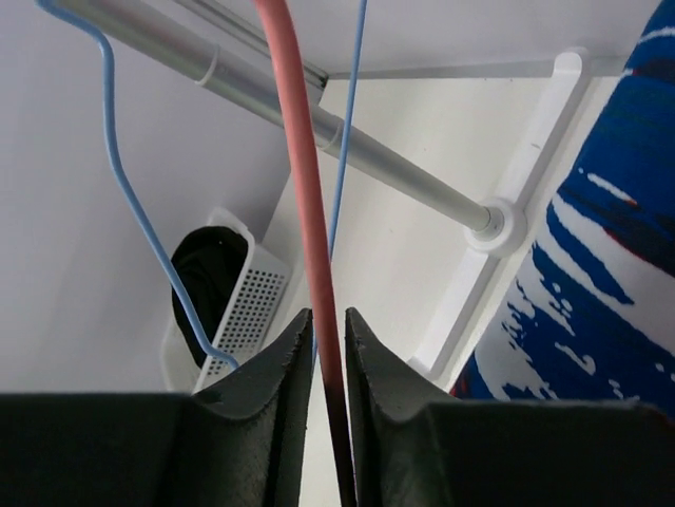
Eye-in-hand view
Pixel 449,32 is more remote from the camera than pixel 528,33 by 6.3 cm.
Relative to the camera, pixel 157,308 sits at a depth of 86.8 cm.
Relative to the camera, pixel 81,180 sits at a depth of 72.0 cm.
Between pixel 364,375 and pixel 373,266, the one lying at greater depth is pixel 373,266.
